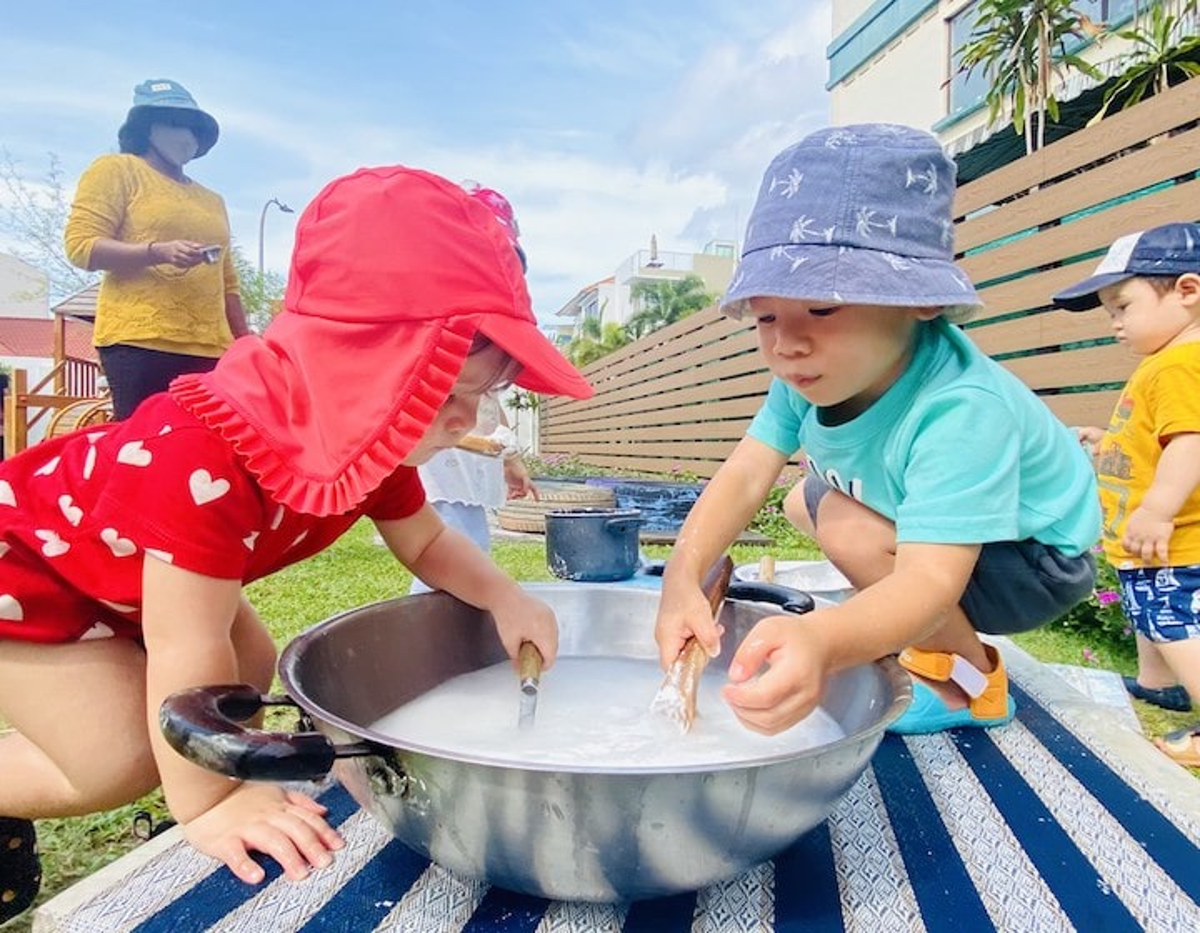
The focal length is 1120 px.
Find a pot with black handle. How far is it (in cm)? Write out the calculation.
Pixel: (534, 797)
Edges: (167, 710), (854, 777)
Size in the image = sqrt((854 - 167)^2 + (777 - 710)^2) = 690 px
True size ≈ 38.4 cm
Depth = focal length * true size / size in the image = 1120 * 38.4 / 690 = 62.3 cm
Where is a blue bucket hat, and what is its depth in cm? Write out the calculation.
Pixel: (855, 224)
Edges: (745, 240), (952, 214)
Size in the image = sqrt((952 - 745)^2 + (240 - 214)^2) = 209 px
True size ≈ 16.1 cm
Depth = focal length * true size / size in the image = 1120 * 16.1 / 209 = 86.3 cm
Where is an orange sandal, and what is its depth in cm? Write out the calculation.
Pixel: (967, 682)
Edges: (914, 695), (1007, 690)
Size in the image = sqrt((1007 - 914)^2 + (695 - 690)^2) = 93 px
True size ≈ 8.3 cm
Depth = focal length * true size / size in the image = 1120 * 8.3 / 93 = 100.0 cm
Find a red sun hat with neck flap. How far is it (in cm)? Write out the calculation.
Pixel: (370, 337)
Edges: (247, 467), (494, 217)
Size in the image = sqrt((494 - 247)^2 + (467 - 217)^2) = 351 px
True size ≈ 24.7 cm
Depth = focal length * true size / size in the image = 1120 * 24.7 / 351 = 78.8 cm
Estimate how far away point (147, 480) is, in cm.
78.7
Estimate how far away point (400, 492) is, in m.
0.990
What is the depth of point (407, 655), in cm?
91.4
